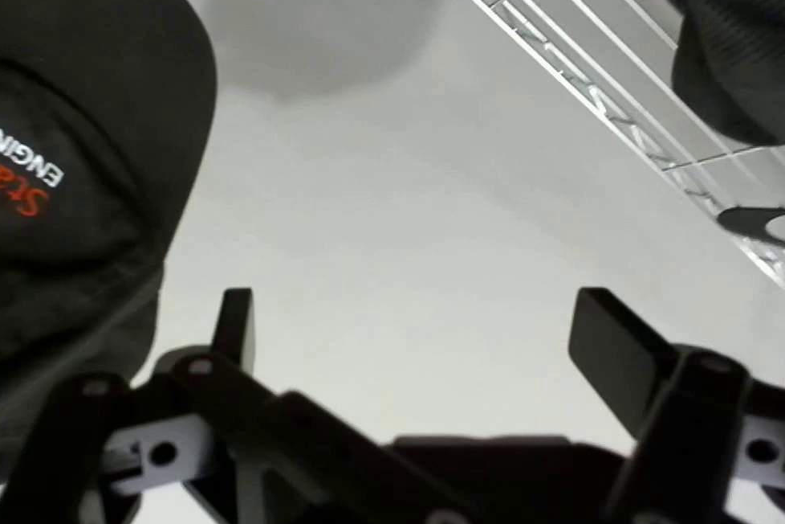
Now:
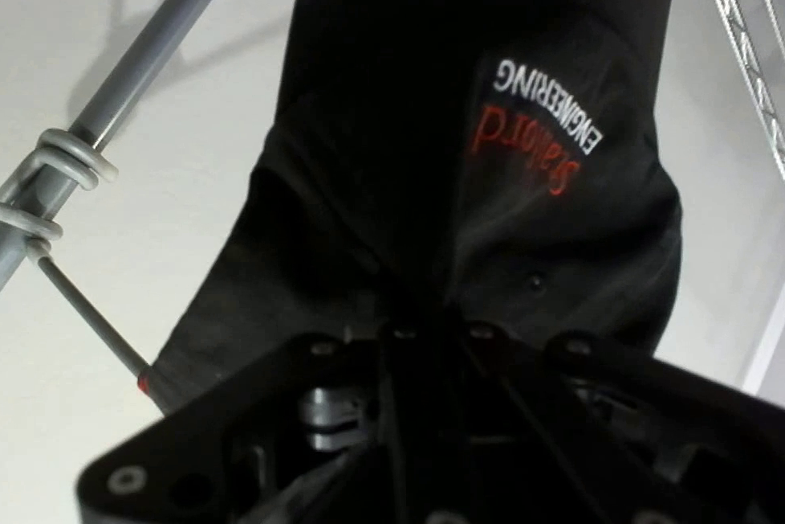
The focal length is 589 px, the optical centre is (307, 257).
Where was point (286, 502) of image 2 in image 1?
on the gripper
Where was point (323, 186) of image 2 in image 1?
moved
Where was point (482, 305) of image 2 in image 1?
moved
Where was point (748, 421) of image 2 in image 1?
on the gripper
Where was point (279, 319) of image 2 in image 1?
moved
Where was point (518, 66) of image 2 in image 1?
moved
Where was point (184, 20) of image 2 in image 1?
hidden
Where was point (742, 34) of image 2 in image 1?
[546, 42]
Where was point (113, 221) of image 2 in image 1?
out of view
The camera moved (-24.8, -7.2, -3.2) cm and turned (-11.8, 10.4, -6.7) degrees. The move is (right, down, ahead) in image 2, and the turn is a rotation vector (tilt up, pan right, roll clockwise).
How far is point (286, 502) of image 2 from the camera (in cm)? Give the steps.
In image 1: it moves with the camera, so can't triangulate
Depth ~ 11.3 cm
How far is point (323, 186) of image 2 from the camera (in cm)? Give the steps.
In image 1: it moved, so can't triangulate
Depth ~ 14.8 cm
